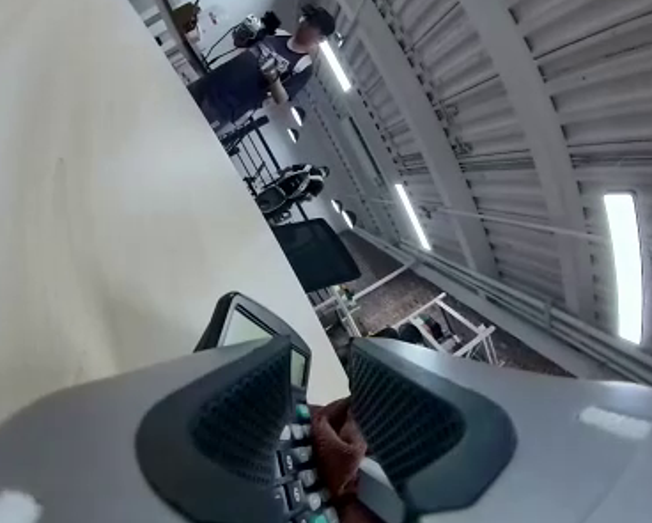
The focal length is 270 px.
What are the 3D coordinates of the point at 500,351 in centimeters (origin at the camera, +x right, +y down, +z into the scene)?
(207.8, 115.8, 291.9)

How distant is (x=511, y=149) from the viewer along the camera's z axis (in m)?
2.260

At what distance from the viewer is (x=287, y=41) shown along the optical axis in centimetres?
123.1

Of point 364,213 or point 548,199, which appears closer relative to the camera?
point 548,199

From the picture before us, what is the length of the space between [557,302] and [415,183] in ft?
9.528

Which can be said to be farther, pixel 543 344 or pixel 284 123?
pixel 284 123

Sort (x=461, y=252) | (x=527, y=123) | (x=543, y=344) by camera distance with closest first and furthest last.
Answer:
(x=527, y=123) < (x=543, y=344) < (x=461, y=252)

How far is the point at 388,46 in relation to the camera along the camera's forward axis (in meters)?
2.625

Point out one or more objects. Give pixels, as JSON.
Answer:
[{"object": "key rows", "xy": [300, 484]}, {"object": "cloth", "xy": [344, 447]}]

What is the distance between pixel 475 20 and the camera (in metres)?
1.348

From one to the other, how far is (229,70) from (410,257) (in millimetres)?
4368

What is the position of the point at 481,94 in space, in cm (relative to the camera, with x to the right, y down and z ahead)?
(160.1, -161.8, 213.5)

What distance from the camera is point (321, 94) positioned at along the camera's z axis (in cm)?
409.0

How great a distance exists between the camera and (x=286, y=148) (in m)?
4.366

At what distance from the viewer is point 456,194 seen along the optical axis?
3324 millimetres

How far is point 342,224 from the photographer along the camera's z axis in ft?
16.320

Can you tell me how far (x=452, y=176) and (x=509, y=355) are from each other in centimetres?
234.6

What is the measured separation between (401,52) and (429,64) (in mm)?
484
